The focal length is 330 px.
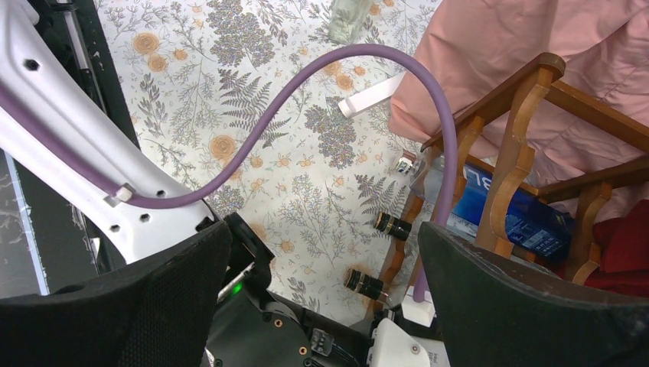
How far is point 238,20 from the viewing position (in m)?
0.575

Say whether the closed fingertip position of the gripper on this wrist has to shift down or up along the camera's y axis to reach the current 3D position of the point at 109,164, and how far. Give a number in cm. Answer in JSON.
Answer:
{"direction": "up", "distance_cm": 3.2}

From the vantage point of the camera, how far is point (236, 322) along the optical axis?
0.195m

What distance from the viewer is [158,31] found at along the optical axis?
0.542 meters

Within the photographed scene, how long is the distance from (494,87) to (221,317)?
1.369 feet

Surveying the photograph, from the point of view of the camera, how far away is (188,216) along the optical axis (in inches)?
9.12

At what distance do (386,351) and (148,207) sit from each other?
182 mm

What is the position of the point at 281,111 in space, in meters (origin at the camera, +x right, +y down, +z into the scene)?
(-0.077, -0.126, 0.549)

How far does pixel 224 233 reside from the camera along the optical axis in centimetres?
13.8

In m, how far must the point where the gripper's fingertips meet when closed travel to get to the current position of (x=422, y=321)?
0.128

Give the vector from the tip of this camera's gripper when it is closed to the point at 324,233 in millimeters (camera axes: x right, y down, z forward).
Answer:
(-5, 54, 365)

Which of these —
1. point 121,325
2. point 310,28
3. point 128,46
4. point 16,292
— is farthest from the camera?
point 310,28

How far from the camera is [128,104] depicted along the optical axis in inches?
19.88

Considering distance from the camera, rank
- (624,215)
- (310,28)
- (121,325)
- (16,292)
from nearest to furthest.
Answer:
1. (121,325)
2. (16,292)
3. (624,215)
4. (310,28)

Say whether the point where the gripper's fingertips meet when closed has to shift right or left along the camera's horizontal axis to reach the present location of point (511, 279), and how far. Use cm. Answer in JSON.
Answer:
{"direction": "right", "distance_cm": 4.6}

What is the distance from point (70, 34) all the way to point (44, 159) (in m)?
0.469

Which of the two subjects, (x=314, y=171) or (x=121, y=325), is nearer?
(x=121, y=325)

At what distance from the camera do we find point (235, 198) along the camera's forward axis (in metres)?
0.502

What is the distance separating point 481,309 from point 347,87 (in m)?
0.537

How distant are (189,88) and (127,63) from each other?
0.338 feet

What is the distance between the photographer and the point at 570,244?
0.500 metres

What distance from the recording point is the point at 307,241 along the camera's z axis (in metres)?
0.507

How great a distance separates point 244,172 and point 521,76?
387 mm

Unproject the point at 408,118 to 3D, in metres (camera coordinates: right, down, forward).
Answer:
(0.133, -0.113, 0.546)

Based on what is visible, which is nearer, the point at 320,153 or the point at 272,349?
the point at 272,349

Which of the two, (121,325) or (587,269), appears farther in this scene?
(587,269)

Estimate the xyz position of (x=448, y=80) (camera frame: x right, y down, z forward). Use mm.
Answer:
(166, -146, 452)
